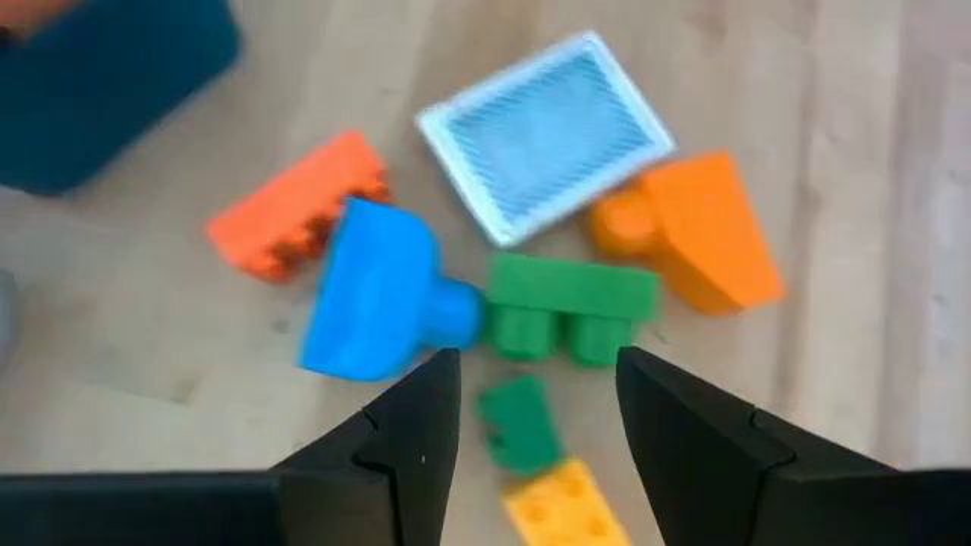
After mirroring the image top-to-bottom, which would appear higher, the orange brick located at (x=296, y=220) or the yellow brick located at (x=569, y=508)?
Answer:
the yellow brick
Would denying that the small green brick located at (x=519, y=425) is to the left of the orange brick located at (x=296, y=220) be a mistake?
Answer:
no
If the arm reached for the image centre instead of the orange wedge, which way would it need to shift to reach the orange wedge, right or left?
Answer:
right
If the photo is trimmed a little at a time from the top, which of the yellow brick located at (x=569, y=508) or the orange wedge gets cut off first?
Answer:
the orange wedge
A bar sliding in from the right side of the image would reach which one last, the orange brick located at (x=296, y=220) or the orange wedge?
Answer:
the orange brick
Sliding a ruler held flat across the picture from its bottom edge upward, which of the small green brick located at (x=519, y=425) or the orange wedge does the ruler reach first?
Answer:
the small green brick
